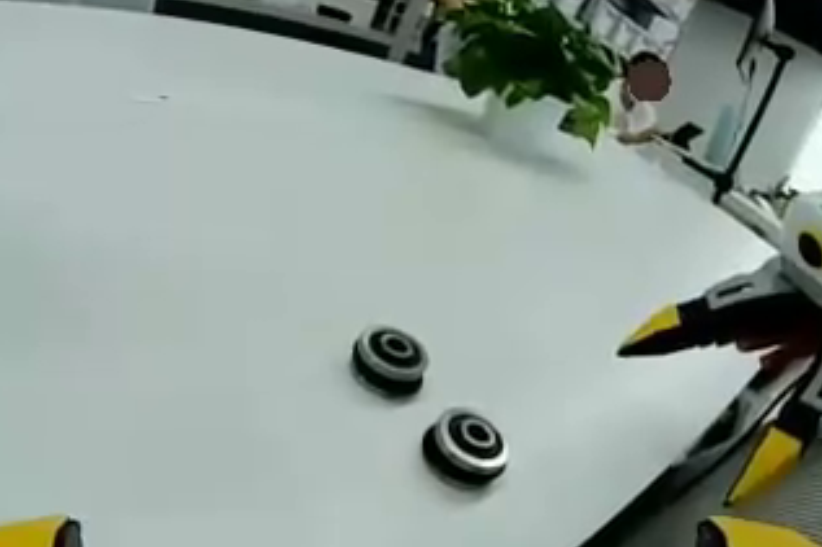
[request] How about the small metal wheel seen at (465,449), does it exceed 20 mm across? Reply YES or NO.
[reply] YES
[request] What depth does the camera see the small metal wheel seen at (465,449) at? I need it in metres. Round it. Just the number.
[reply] 0.26
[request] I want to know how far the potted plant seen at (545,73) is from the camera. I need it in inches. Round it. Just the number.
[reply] 35
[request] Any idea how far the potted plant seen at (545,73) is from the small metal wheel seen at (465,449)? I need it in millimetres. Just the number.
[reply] 787
